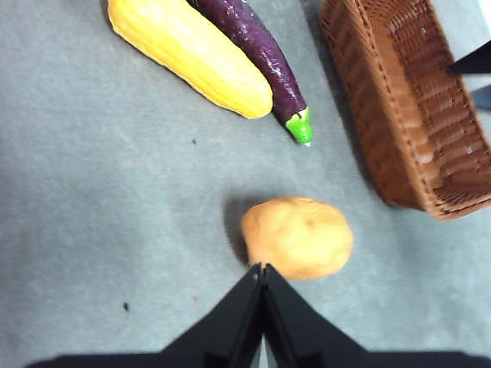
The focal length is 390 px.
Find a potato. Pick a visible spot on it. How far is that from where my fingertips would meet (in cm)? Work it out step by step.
Where the fingertips would meet: at (261, 277), depth ≈ 13.3 cm
Potato: at (297, 237), depth ≈ 24.4 cm
Ahead = object depth - fingertip depth = 24.4 - 13.3 = 11.1 cm
Right of the fingertips ≈ 2.3 cm
Down from the fingertips ≈ -0.2 cm
Straight-line distance = √(ahead² + right² + down²) = √(11.1² + 2.3² + (-0.2)²) = 11.3 cm
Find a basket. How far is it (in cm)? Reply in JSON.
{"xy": [408, 104], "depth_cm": 51.4}
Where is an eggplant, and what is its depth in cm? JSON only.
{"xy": [254, 50], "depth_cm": 31.0}
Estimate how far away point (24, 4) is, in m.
0.24
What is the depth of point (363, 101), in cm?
40.4
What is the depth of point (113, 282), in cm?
21.6
